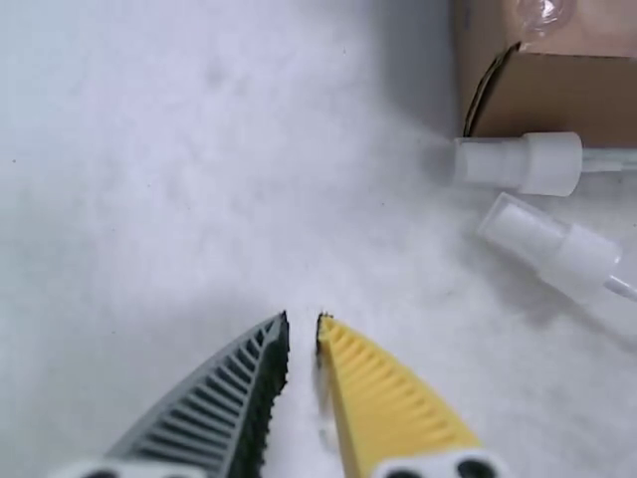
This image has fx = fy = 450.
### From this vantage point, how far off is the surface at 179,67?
approximately 195mm

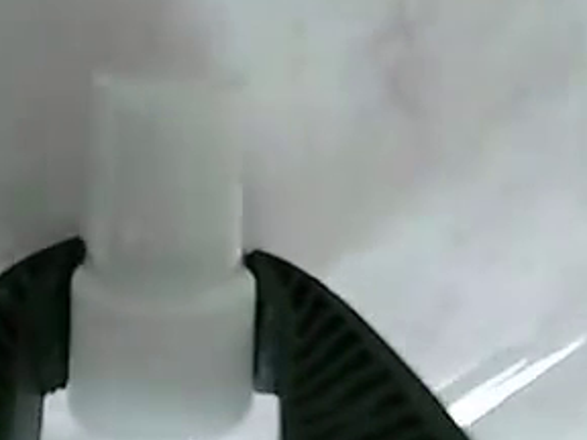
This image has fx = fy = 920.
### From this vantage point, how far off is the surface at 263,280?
approximately 123mm

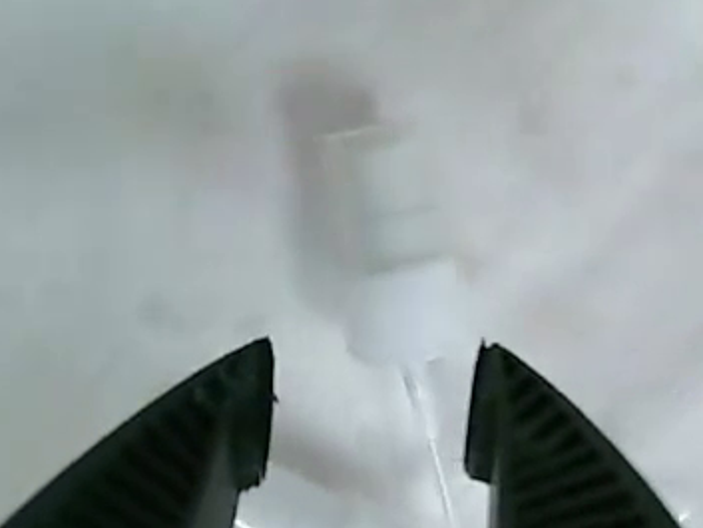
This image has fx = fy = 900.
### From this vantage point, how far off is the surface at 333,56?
approximately 177mm

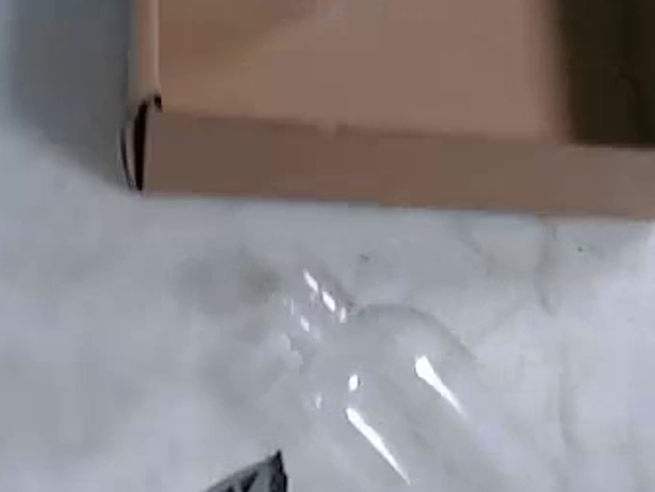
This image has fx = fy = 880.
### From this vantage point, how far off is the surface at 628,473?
approximately 231mm

